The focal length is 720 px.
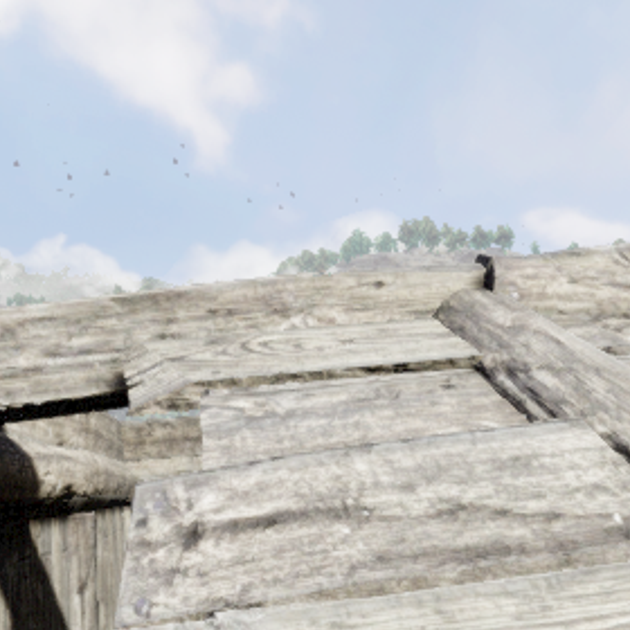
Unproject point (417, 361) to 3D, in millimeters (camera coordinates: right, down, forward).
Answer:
(343, 174, 2481)

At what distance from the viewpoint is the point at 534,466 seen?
170 cm

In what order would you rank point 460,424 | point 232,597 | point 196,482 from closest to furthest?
point 232,597, point 196,482, point 460,424

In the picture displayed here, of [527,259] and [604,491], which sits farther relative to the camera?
[527,259]

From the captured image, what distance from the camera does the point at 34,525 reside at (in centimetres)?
417

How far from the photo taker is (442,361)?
249 centimetres

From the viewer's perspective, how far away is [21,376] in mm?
2834

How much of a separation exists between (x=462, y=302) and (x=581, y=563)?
5.38ft

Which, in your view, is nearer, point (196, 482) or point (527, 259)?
point (196, 482)

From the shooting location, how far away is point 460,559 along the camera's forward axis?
138 centimetres

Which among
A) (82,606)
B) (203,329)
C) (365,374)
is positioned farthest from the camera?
(82,606)

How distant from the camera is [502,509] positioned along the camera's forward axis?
1.54m

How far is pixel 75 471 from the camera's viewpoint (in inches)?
185

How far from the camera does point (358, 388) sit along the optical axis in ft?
7.79

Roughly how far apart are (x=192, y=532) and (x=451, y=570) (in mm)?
570

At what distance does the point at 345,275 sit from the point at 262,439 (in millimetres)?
1169

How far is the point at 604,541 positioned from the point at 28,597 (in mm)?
3531

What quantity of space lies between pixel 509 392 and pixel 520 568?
93cm

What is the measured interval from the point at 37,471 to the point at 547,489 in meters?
3.07

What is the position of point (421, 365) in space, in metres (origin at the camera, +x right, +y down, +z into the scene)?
(0.36, 0.19, 2.48)

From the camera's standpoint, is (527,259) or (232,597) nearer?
(232,597)

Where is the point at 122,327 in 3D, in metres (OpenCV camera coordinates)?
(-0.79, 0.07, 2.92)

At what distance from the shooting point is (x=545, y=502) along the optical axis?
5.09 ft
